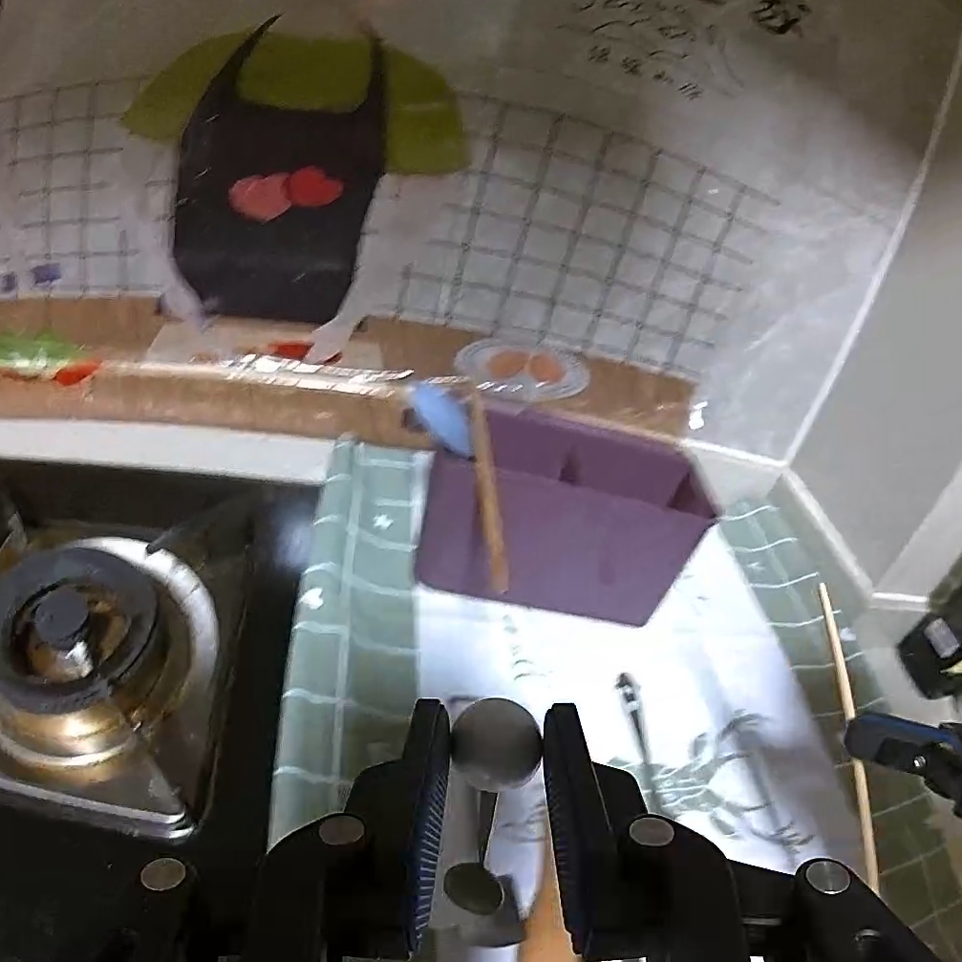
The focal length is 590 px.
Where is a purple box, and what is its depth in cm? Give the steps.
Pixel: (604, 515)
Edge pixels: (428, 489), (699, 538)
Size in pixels = √((699 - 428)² + (538 - 489)²) = 275 px
Physical size ≈ 17.6 cm
Depth = focal length × physical size / size in pixels = 590 × 17.6 / 275 = 37.8 cm
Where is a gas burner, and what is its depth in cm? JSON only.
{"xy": [73, 687], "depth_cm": 23.6}
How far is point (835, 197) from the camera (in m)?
0.381
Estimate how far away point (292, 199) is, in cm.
36.2
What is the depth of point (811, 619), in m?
0.479
